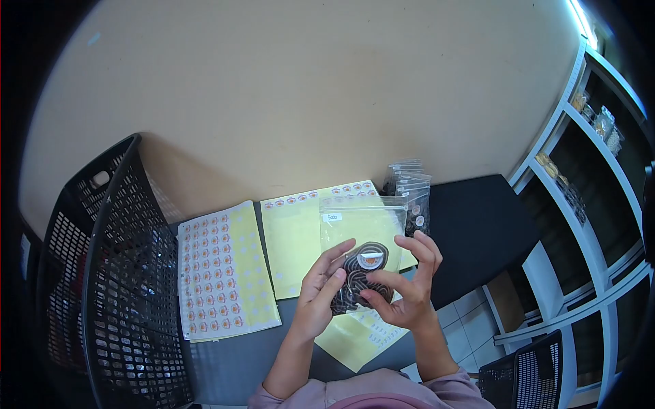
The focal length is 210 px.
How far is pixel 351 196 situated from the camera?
0.58m

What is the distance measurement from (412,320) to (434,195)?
0.64 meters

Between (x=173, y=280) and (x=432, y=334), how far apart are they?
563mm

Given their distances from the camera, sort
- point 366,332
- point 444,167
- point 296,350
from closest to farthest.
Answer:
point 296,350, point 366,332, point 444,167

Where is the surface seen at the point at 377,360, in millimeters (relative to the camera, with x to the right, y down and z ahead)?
(78, 295, 347)

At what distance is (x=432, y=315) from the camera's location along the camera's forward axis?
24.2cm

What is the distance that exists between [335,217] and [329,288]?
7.6cm

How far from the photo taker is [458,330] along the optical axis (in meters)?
1.15

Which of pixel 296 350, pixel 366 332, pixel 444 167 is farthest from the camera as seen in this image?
pixel 444 167

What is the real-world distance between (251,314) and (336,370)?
0.676ft

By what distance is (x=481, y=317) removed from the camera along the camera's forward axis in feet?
3.87

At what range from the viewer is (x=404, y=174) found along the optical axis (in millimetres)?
568

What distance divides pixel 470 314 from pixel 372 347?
132.1 centimetres

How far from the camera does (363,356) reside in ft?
1.15

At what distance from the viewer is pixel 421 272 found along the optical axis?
20.9 centimetres

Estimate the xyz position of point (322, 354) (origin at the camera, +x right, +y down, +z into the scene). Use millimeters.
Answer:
(-33, 275, 348)

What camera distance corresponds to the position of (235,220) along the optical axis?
0.50 m

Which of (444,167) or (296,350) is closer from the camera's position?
(296,350)

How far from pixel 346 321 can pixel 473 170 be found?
77.3 cm

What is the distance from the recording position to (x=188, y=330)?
0.33 metres

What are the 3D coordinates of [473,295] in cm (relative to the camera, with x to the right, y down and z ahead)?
(99.7, 60.2, 124.8)

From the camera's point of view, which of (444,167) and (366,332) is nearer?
(366,332)
